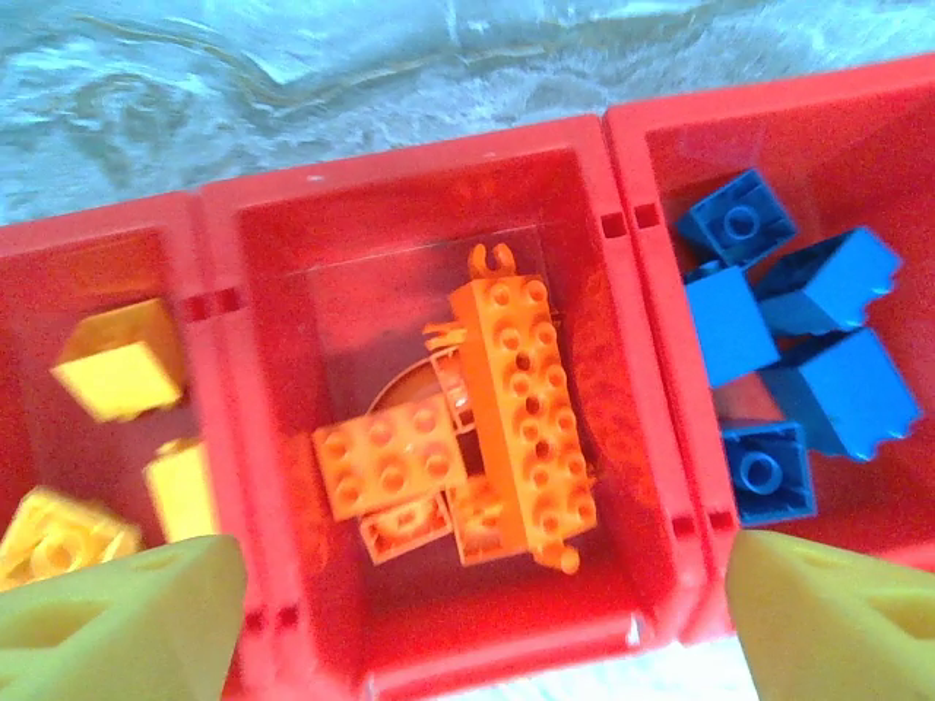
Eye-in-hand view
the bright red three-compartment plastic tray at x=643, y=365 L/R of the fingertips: right
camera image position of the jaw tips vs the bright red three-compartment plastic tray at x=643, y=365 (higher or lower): lower
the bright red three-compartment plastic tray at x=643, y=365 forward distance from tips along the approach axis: 7.7 centimeters
